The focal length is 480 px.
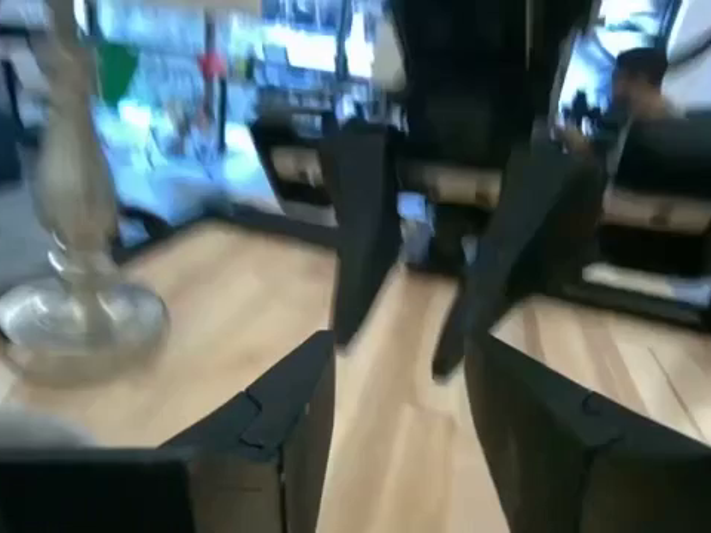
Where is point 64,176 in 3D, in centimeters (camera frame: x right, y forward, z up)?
(-21.2, 34.9, 6.5)

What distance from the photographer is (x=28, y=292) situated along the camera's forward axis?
0.426 meters

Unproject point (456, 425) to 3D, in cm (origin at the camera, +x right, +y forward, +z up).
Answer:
(8.4, 39.5, -13.2)

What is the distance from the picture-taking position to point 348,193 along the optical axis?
6.89 inches

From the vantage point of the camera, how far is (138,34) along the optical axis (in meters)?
4.205

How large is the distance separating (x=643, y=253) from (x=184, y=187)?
397.5cm

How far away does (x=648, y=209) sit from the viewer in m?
0.160

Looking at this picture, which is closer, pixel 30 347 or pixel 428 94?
pixel 428 94

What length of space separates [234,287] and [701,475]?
55.1cm

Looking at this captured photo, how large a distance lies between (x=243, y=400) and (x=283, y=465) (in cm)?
1.4

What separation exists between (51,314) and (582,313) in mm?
598

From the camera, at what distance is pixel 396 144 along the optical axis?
0.623 ft

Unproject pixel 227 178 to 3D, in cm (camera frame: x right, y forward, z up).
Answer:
(-106.8, 402.1, 73.5)

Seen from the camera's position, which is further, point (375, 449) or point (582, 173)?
point (375, 449)

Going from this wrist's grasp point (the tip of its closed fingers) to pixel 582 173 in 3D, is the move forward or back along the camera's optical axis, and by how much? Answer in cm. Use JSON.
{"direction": "forward", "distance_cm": 4.1}

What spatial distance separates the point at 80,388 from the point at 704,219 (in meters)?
0.411

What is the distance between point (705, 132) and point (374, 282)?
11.3cm

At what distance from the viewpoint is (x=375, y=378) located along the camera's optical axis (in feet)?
1.448

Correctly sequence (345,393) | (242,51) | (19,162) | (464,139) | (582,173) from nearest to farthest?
(582,173) < (464,139) < (345,393) < (19,162) < (242,51)

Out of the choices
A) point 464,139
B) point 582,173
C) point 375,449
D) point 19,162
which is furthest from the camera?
point 19,162

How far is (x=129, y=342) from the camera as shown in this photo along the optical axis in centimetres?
39.1

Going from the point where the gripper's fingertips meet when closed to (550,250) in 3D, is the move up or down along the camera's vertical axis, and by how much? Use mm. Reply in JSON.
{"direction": "up", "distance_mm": 25}

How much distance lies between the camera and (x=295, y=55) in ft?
13.323

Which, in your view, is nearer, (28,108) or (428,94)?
(428,94)

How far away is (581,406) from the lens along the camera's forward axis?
0.070 metres

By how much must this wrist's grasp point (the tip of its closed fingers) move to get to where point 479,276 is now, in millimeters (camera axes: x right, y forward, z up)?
(27, 39, 17)

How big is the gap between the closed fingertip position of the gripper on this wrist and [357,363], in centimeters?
35.6
